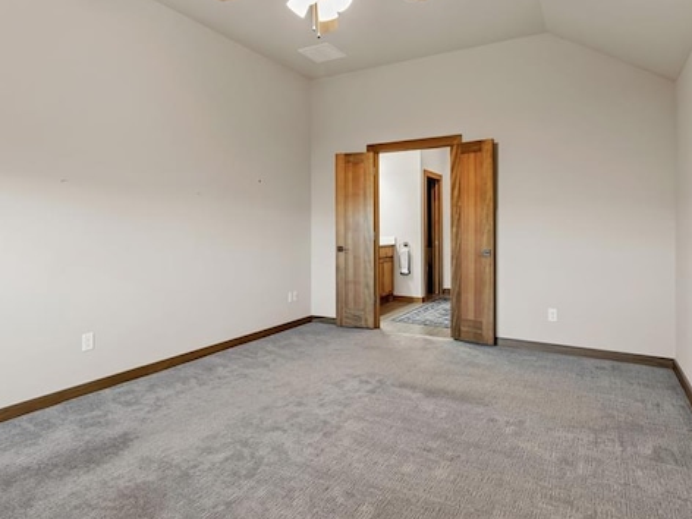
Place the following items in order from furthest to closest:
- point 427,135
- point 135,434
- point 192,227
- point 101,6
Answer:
point 427,135
point 192,227
point 101,6
point 135,434

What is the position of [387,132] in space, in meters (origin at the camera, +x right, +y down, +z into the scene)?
(0.49, -1.48, 5.03)

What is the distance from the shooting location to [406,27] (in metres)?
3.95

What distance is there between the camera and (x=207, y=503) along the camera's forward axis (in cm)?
195

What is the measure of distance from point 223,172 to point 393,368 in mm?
2442

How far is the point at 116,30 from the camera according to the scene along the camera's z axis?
331 centimetres

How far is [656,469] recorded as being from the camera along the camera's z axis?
2.16 m

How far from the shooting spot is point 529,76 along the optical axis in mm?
4218

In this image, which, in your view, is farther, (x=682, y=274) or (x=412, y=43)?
(x=412, y=43)

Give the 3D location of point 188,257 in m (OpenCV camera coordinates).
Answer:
(-1.41, -0.03, 3.97)

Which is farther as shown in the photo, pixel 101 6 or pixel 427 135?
pixel 427 135

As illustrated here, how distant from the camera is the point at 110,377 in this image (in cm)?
337

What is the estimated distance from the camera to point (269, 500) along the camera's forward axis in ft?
6.45

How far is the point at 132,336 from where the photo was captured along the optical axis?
3.54 metres

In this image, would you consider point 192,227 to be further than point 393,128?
No

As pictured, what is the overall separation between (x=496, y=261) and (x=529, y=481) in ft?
8.71

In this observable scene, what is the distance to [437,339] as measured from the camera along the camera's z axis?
15.4ft

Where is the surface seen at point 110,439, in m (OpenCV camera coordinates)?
(-1.32, 1.00, 2.55)

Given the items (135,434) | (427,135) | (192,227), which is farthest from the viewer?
(427,135)

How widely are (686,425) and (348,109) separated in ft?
14.2

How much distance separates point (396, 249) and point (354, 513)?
548 cm

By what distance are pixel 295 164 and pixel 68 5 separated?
269cm

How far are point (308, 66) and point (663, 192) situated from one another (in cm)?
380
